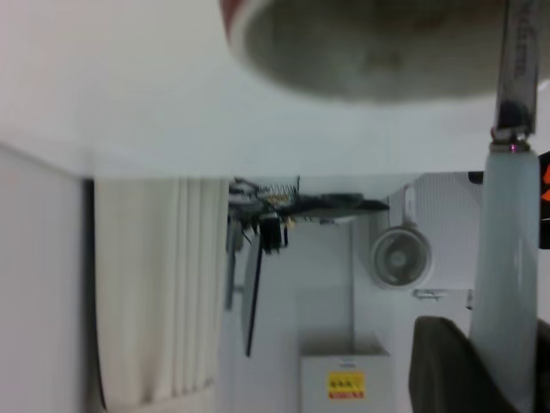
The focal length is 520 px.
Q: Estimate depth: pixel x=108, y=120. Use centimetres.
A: Roughly 46.6 centimetres
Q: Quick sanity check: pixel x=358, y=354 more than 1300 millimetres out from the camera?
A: Yes
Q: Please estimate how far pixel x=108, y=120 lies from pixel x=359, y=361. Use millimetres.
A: Roughly 2647 millimetres
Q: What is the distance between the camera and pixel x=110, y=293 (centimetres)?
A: Roughly 74.3 centimetres
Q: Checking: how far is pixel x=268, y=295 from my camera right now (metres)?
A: Roughly 2.906 metres
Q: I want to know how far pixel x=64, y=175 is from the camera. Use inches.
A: Roughly 27.5 inches
